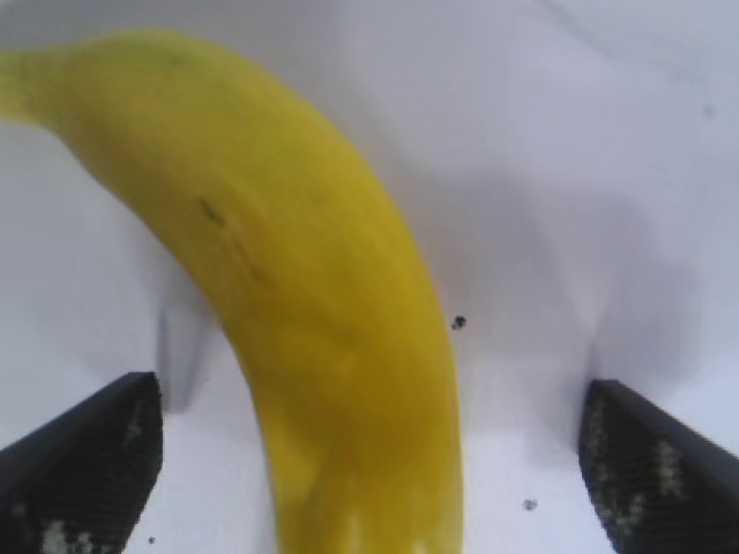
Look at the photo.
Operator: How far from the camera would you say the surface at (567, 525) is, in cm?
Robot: Approximately 13.6cm.
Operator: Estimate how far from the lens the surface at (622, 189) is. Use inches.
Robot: It's about 4.9in away.
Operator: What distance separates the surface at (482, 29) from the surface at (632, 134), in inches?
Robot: Close to 1.5in.
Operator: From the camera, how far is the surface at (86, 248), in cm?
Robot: Somewhere near 13.1cm.
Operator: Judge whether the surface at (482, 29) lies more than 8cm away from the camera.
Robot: Yep
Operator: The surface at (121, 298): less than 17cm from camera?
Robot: Yep
